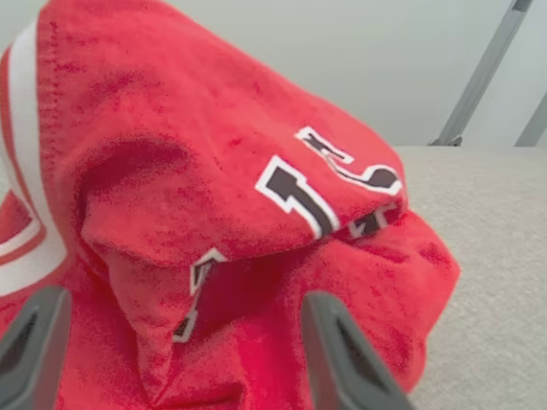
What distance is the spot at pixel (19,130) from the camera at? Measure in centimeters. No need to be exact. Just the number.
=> 14
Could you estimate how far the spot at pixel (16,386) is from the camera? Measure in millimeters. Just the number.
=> 75
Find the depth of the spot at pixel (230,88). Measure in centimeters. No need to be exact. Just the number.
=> 16
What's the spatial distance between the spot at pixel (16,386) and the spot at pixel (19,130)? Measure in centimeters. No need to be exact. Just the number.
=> 8
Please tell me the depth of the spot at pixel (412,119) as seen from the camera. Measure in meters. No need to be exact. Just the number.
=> 1.17
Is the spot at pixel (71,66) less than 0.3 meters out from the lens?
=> yes
